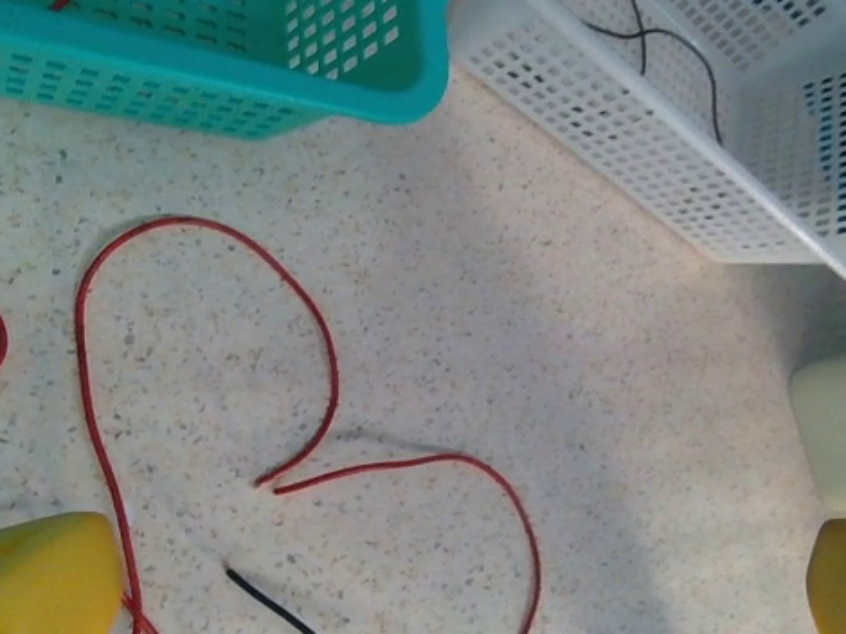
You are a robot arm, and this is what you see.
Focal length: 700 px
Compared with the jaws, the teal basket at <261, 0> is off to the left.
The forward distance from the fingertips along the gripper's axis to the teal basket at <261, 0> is 32 centimeters.
